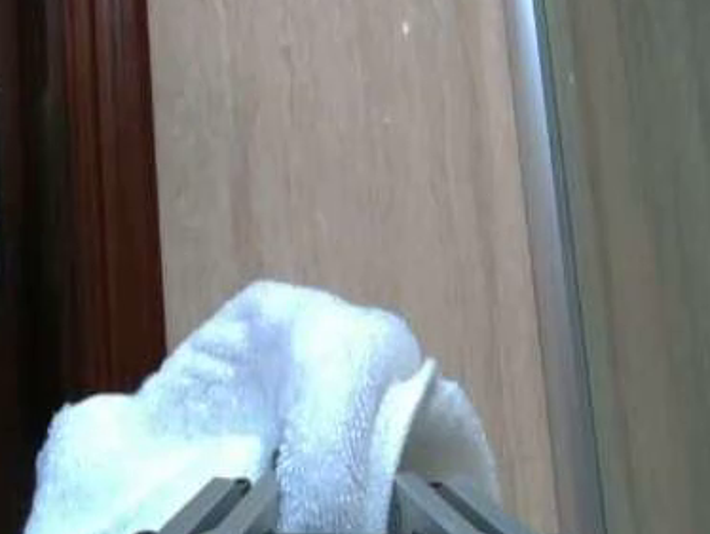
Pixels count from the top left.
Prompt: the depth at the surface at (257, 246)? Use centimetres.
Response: around 53.8 centimeters

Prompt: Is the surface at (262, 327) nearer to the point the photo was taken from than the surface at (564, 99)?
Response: yes

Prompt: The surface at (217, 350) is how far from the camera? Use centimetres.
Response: around 19.8 centimeters

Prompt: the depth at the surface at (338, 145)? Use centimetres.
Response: around 61.0 centimeters

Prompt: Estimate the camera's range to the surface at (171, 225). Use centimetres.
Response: around 49.0 centimeters

